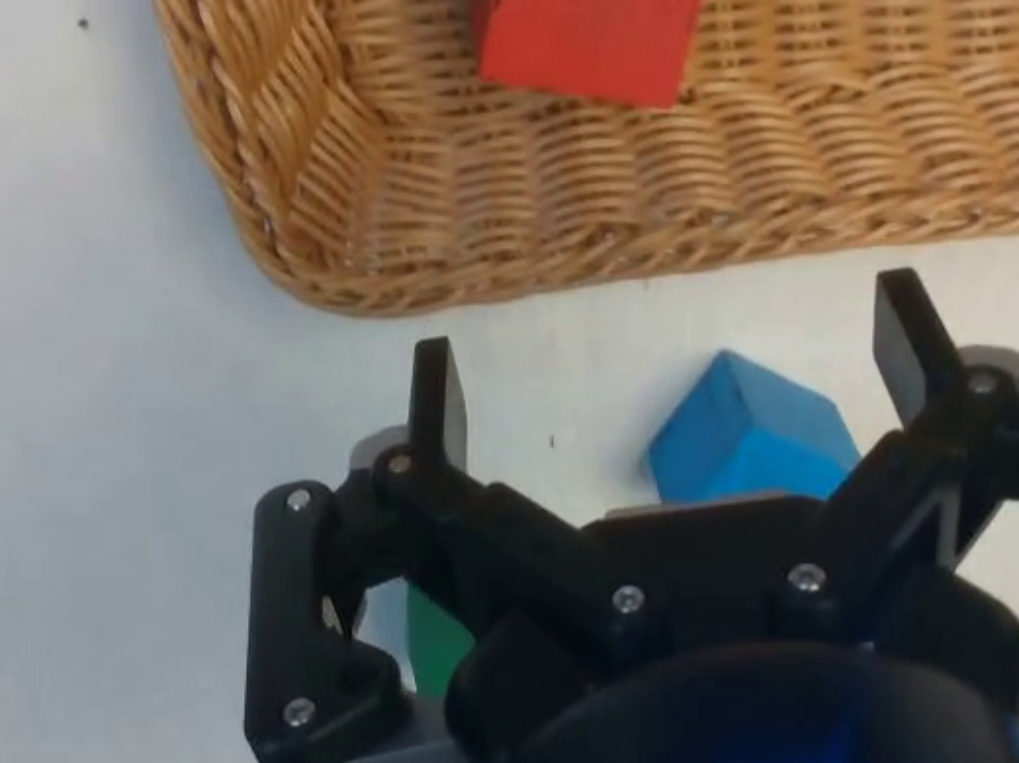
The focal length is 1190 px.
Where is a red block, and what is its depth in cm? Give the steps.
Location: (585, 45)
Opposite edges: (480, 53), (689, 53)
Size in pixels = 689 - 480 = 209 px
Actual size ~ 5.0 cm
Distance = focal length * actual size / size in pixels = 1190 * 5.0 / 209 = 28.5 cm
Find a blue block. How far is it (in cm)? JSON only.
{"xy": [750, 433], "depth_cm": 37.7}
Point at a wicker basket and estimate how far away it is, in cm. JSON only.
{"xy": [454, 198], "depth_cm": 34.3}
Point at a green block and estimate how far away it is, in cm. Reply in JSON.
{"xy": [435, 638], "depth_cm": 43.0}
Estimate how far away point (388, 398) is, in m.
0.420
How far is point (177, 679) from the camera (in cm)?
49.8
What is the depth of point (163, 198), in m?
0.372
